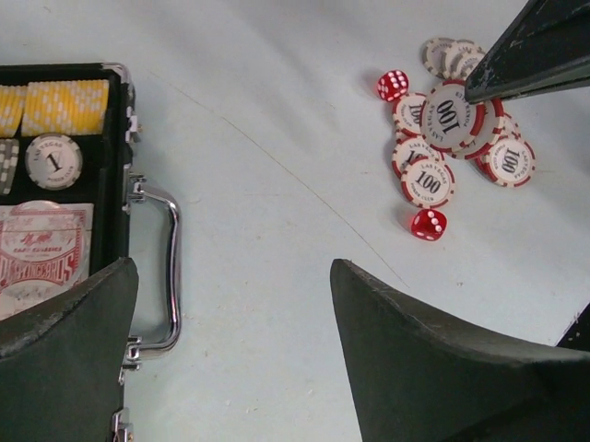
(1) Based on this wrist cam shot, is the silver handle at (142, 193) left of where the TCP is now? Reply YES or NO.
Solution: YES
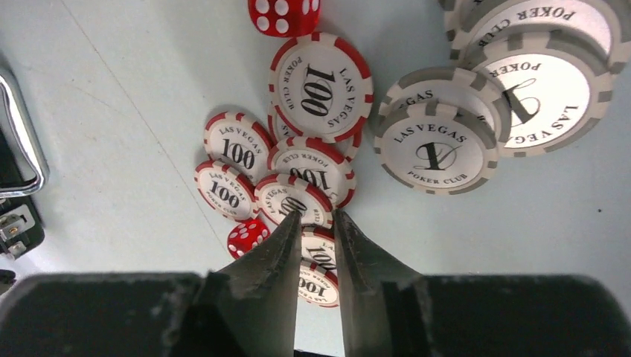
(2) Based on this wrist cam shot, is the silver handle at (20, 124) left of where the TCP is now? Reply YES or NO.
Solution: YES
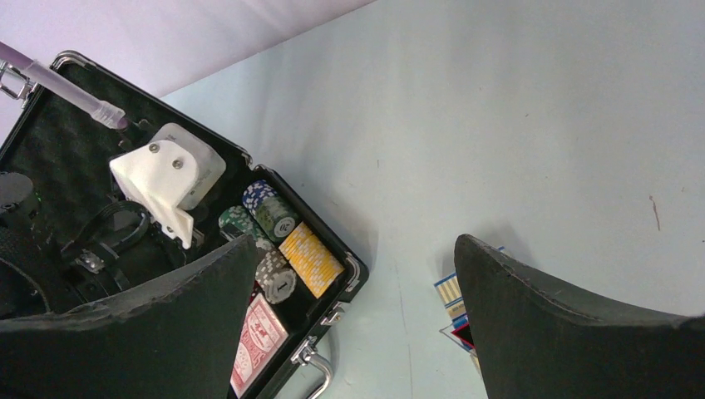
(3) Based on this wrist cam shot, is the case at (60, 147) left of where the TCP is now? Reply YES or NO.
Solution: YES
